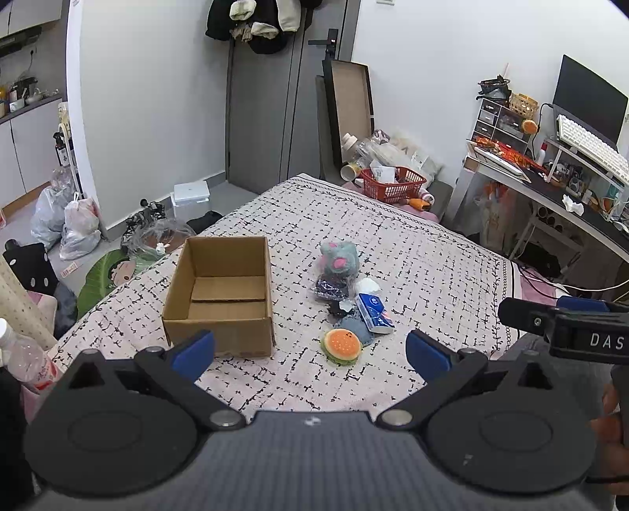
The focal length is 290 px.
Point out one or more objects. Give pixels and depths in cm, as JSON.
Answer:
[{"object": "cardboard box", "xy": [222, 291], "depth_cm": 52.9}, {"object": "bed", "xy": [433, 244], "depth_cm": 71.3}]

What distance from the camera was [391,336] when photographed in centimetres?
47.9

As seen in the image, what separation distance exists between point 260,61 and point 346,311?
4.847 feet

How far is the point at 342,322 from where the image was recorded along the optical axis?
47.3cm

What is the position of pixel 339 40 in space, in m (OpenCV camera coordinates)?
(0.128, -1.016, 1.056)

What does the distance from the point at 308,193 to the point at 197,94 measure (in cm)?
109.2

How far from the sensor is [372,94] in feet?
3.746

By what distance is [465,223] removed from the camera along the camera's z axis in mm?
1174

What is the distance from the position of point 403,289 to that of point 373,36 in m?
1.124

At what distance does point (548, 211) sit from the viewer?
32.70 inches

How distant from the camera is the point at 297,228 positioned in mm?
713

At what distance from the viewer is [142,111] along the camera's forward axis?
1.115 m

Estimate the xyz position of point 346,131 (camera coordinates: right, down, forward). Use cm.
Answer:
(12.9, -48.6, 101.2)

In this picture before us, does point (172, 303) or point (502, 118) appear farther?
point (502, 118)

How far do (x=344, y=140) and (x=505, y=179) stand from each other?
22.39 inches

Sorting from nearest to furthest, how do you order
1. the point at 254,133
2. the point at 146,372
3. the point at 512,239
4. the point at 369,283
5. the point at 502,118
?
the point at 146,372, the point at 369,283, the point at 502,118, the point at 512,239, the point at 254,133

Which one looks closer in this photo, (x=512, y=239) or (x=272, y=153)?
(x=512, y=239)

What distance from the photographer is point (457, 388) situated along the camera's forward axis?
6.8 cm
